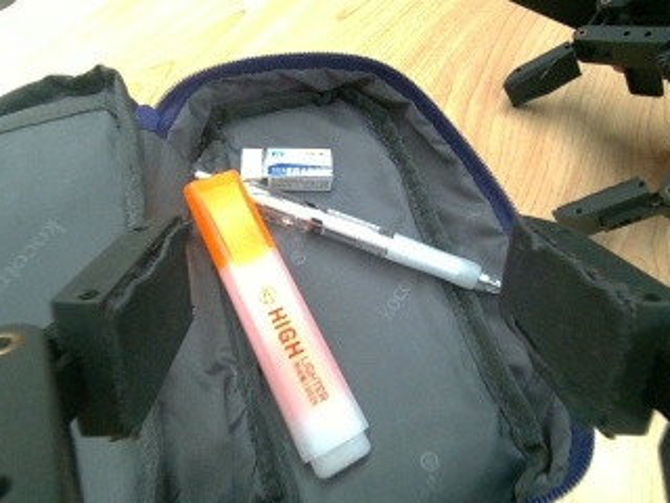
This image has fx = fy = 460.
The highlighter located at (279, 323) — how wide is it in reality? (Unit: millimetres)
24
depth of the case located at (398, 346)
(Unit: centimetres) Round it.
18
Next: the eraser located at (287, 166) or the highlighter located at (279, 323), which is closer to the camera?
highlighter
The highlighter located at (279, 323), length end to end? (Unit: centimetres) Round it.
12
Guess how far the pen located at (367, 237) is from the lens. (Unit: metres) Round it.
0.20
